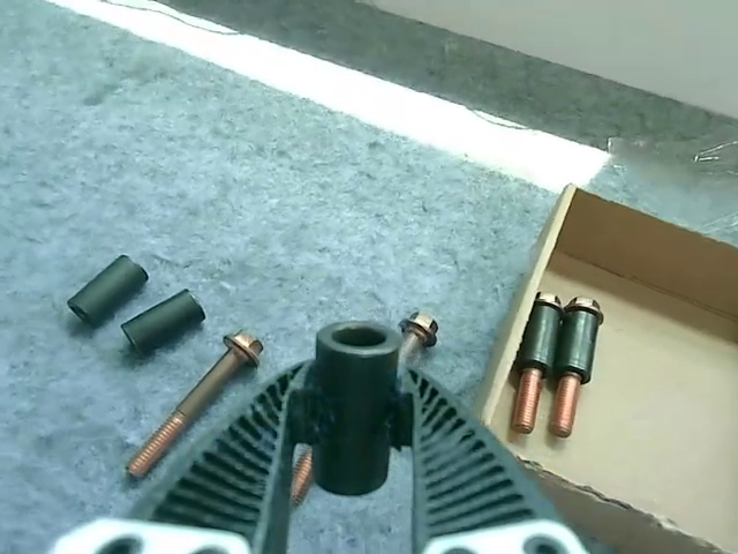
Hey, how wide's the dark held sleeve @ [359, 398]?
(A) 3.6 centimeters
(B) 1.7 centimeters
B
Find the distance between the single bolt @ [197, 398] and the camera.
(A) 22.9 centimeters
(B) 12.1 centimeters
A
How far does the dark held sleeve @ [359, 398] extend at its longest?
(A) 11.8 centimeters
(B) 3.7 centimeters
(C) 6.6 centimeters
(D) 2.1 centimeters
B
